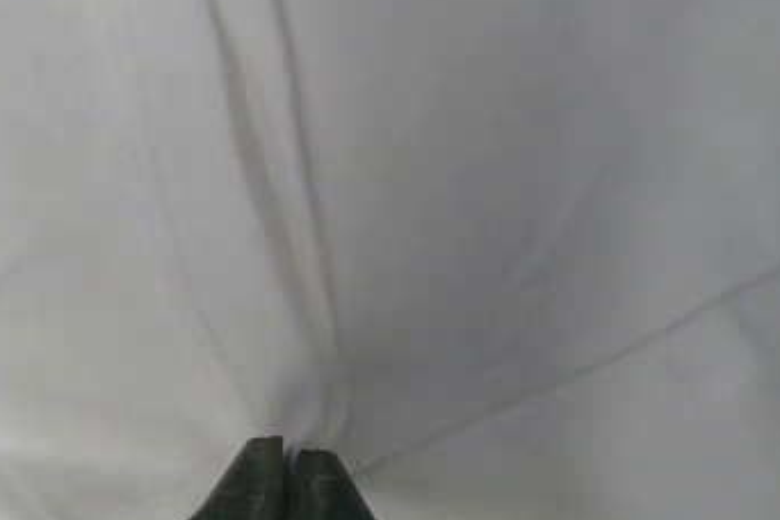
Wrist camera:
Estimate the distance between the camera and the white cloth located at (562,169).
The camera is 123 millimeters from the white cloth located at (562,169).
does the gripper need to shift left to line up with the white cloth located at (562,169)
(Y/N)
N.
